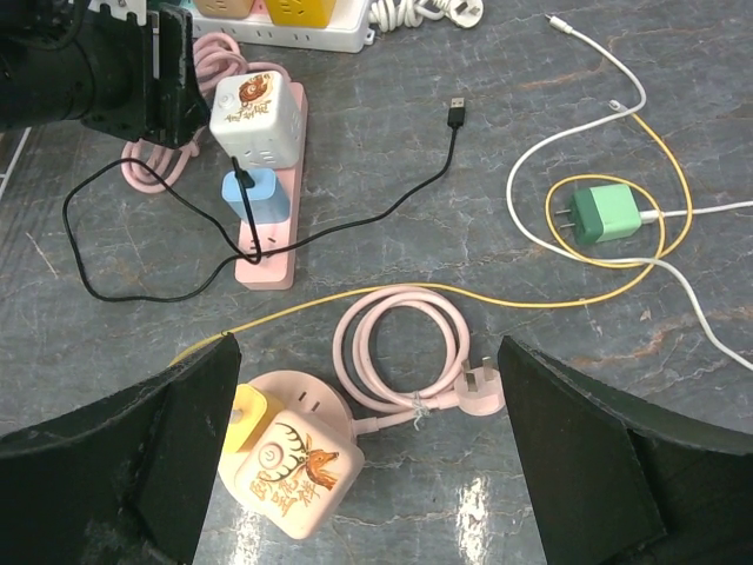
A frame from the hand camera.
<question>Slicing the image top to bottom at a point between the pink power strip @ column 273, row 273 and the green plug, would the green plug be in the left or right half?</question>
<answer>right</answer>
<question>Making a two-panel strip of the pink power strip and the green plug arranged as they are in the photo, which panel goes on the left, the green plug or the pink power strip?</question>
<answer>the pink power strip</answer>
